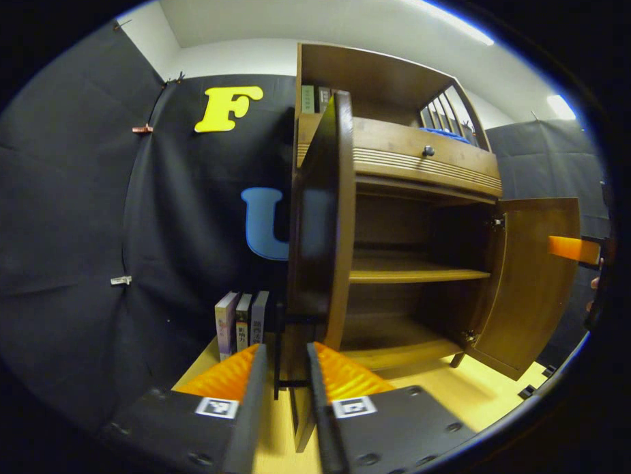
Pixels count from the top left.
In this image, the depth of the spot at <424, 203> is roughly 84 cm.
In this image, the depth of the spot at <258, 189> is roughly 82 cm.
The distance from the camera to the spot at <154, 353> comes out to 69 cm.
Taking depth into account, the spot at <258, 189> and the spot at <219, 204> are 17 cm apart.
